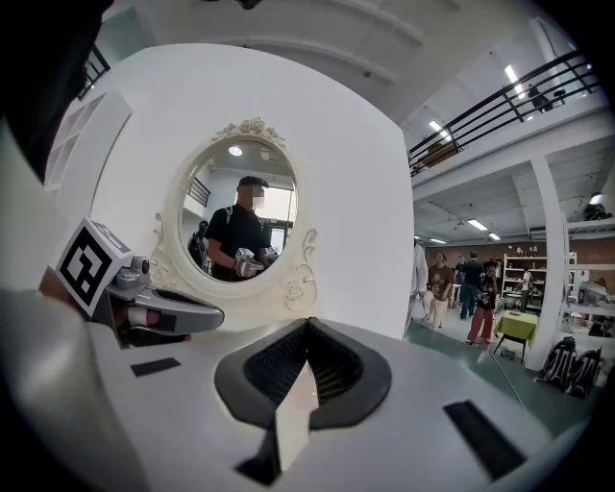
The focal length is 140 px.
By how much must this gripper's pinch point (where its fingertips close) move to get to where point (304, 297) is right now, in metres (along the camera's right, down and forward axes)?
(-0.008, 0.125, 0.391)

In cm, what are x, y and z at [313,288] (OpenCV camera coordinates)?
(1.9, 14.9, 50.8)

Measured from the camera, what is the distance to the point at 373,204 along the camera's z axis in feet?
2.029

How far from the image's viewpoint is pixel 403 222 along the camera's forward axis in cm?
67.9

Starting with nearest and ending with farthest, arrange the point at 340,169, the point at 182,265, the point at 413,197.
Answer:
the point at 182,265 < the point at 340,169 < the point at 413,197

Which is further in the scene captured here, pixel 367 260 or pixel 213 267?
pixel 367 260

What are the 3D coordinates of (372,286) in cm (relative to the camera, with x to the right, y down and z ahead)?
(28.0, 17.4, 59.7)

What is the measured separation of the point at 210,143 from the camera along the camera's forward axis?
43.4 centimetres

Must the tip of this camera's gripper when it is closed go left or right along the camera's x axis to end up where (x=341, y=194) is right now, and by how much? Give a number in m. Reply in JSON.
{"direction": "right", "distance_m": 0.142}

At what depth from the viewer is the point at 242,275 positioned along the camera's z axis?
48.3 cm

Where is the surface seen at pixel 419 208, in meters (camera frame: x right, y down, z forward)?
(2.396, -0.846, 2.648)

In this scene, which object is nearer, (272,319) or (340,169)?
(272,319)

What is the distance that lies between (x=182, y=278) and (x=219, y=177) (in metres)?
0.403

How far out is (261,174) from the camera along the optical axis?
1.702 ft

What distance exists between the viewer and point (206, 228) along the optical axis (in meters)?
0.476

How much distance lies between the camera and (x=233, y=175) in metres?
0.504

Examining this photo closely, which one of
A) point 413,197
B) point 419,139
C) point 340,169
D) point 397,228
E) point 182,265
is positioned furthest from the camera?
point 419,139

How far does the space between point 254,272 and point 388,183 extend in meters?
0.756

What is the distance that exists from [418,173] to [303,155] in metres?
3.129

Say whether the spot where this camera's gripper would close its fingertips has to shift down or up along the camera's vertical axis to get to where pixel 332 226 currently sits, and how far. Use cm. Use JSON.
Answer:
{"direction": "up", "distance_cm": 13.3}

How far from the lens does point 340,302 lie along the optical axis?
54.6cm

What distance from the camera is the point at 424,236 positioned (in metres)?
3.808

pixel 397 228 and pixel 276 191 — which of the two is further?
pixel 397 228

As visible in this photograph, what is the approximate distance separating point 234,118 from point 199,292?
27.40 inches

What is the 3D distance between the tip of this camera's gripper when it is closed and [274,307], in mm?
422

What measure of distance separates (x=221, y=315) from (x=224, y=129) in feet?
2.199

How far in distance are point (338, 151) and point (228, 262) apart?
0.651 m
